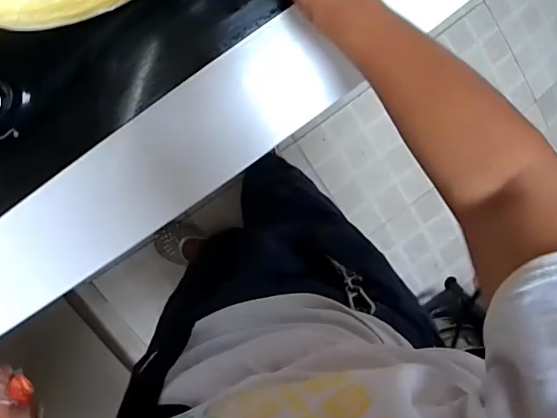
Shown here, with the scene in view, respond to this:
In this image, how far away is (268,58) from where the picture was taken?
0.417m

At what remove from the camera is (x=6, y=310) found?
1.486 feet

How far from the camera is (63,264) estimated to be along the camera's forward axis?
44.0cm

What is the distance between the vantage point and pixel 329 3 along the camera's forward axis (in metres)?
0.336

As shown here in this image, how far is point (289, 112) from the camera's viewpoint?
0.433 metres

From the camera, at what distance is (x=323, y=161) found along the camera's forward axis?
124.9cm

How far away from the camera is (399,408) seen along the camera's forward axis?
0.625 feet

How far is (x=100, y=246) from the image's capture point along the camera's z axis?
0.438m

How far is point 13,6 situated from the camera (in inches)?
11.05
